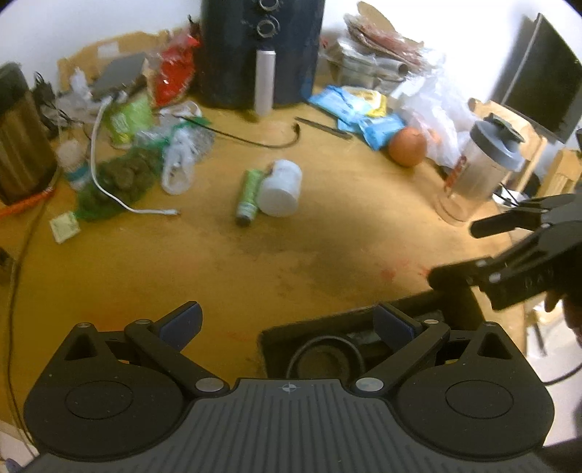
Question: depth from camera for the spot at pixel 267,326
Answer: 28.3 centimeters.

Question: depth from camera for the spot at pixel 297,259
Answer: 33.6 centimeters.

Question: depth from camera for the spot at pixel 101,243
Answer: 30.8 centimeters.

